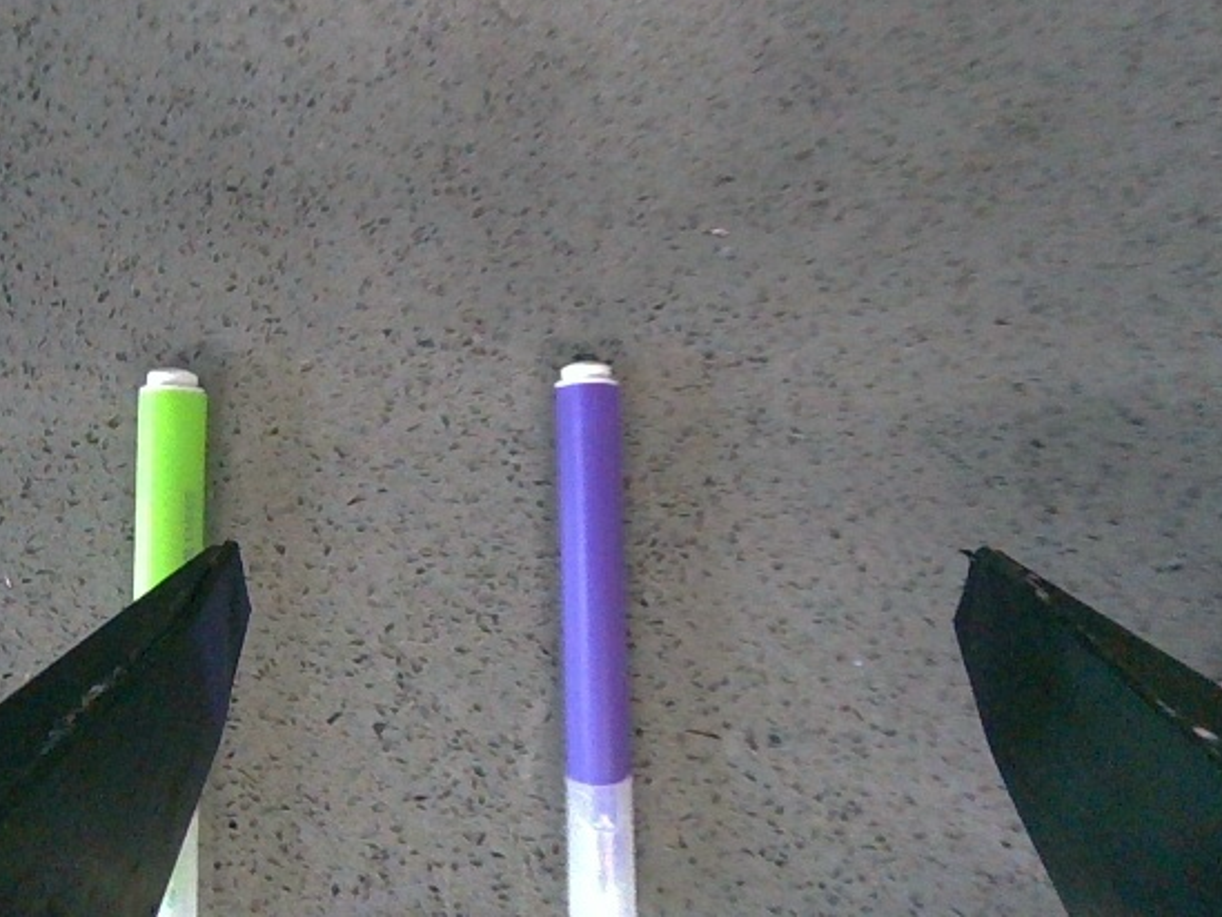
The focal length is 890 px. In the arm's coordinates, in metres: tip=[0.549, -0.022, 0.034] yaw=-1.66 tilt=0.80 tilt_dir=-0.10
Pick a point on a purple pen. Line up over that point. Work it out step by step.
Purple pen: pixel (590, 608)
Where the gripper would land: (537, 612)
Offset right in the image ≈ 0.012 m
Offset up in the image ≈ 0.001 m
Image right, in the arm's axes = (cos(yaw), sin(yaw)) = (cos(-1.66), sin(-1.66)) = (-0.089, -0.996)
Image up, in the arm's axes = (-sin(yaw), cos(yaw)) = (0.996, -0.089)
Move = offset right · image right + offset up · image up = 0.012 · (-0.089, -0.996) + 0.001 · (0.996, -0.089) = (0.000, -0.012) m
New position = tip + move = (0.549, -0.022) + (0.000, -0.012) = (0.549, -0.034) m
Length of the move = √(0.000² + (-0.012)²) = 0.012 m
Already lined up (within 0.02 m)? 0.012 < 0.02, so yes
